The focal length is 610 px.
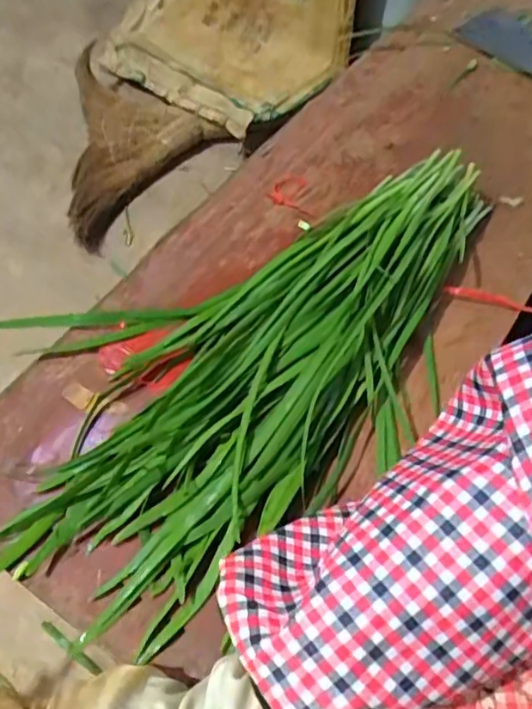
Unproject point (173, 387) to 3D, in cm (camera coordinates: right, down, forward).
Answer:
(-6.4, 2.3, 41.8)

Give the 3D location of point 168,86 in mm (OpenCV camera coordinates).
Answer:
(-207, -568, 1302)

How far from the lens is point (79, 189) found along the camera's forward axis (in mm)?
1047

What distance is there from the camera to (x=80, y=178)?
105.4cm

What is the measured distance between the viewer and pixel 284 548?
12.11 inches

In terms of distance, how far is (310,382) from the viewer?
16.24 inches

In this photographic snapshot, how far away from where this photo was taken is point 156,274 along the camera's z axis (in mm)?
491

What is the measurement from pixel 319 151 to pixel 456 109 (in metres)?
0.17

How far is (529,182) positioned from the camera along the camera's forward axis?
0.59 metres

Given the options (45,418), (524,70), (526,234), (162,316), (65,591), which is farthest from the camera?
(524,70)

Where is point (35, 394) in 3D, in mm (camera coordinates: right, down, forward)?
(-164, 29, 425)

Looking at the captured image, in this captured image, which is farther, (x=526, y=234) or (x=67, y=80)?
(x=67, y=80)

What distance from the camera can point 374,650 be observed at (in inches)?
9.38

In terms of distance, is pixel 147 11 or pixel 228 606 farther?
pixel 147 11

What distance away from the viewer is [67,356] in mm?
443

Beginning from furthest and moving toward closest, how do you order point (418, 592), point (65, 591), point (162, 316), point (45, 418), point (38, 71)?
point (38, 71) > point (162, 316) > point (45, 418) > point (65, 591) > point (418, 592)

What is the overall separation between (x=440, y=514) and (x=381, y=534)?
0.03 meters

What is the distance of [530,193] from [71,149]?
907 mm

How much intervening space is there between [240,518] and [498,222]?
0.36 m

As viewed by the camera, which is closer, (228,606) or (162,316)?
(228,606)

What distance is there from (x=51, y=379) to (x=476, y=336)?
324mm

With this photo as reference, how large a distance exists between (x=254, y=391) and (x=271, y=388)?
11mm

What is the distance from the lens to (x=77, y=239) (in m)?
1.00
